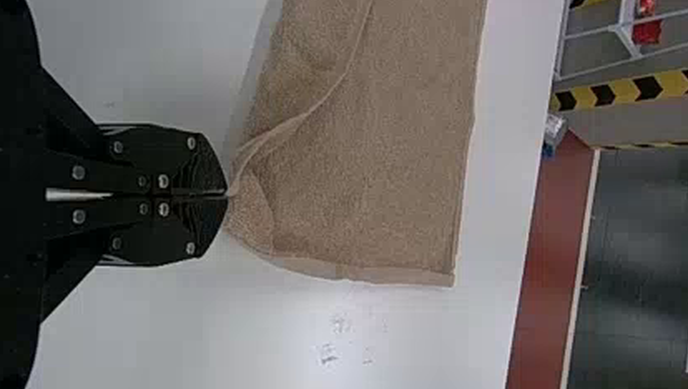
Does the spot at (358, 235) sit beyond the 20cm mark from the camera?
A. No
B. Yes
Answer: B
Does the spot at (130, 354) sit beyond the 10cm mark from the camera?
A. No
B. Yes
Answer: B
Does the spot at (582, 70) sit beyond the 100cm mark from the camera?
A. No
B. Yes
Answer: B
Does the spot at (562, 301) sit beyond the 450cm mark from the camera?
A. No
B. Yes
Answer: A
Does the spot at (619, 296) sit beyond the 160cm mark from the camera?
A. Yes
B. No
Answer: A
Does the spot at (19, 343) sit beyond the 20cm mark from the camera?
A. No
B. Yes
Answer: A
